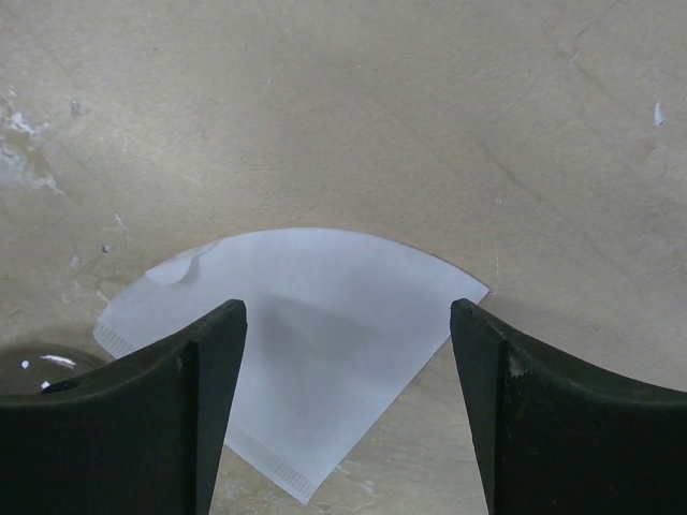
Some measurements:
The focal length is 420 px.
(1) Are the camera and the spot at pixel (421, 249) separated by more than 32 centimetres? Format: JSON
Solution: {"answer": false}
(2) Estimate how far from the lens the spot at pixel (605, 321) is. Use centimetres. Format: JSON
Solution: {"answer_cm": 16.6}
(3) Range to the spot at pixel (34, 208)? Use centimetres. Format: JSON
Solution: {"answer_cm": 16.4}
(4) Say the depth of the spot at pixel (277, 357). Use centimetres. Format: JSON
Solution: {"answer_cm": 17.1}
